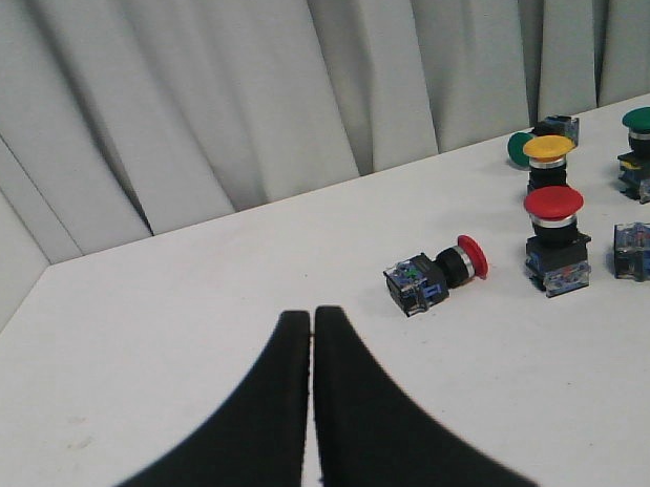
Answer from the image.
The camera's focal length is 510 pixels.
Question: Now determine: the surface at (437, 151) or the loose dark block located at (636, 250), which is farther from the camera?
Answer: The surface at (437, 151)

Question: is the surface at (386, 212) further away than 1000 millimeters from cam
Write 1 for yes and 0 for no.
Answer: 0

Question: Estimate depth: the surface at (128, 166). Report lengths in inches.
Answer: Around 23.0 inches

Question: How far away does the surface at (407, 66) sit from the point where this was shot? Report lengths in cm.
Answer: Around 56.9 centimeters

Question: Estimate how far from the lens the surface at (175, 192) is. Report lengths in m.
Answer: Around 0.613 meters

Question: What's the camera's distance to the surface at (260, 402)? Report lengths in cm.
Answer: Around 8.0 centimeters

